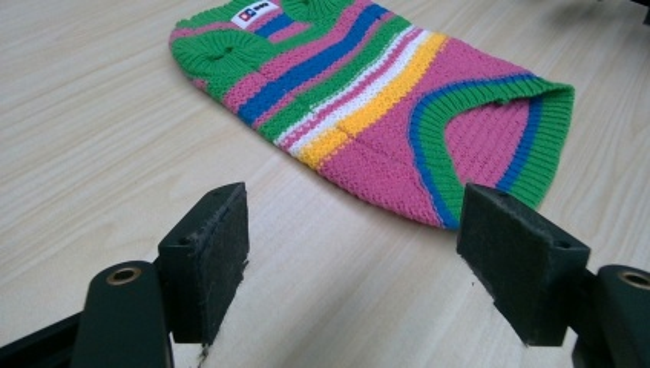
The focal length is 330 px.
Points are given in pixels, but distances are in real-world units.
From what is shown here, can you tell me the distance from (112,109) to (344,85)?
14.7 cm

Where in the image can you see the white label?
[255,14]

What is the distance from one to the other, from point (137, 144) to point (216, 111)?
0.050 m

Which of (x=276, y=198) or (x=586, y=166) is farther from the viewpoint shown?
(x=586, y=166)

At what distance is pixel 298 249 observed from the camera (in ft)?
0.537

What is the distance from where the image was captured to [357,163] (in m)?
0.183

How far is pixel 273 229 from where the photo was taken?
0.169 metres

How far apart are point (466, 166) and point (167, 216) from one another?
0.547ft

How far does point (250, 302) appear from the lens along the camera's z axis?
5.85 inches

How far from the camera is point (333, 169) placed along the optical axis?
0.181m

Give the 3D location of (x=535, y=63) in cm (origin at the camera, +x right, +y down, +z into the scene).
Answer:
(16.5, -9.5, 25.9)

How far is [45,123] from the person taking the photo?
0.197m

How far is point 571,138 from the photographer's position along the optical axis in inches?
8.51

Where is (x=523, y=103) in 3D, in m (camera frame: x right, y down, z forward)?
(0.135, -0.055, 0.226)

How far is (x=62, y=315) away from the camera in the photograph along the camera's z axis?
14.1 centimetres

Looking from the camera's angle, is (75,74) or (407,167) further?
(75,74)

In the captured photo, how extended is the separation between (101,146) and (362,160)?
149 millimetres

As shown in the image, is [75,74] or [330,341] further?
[75,74]
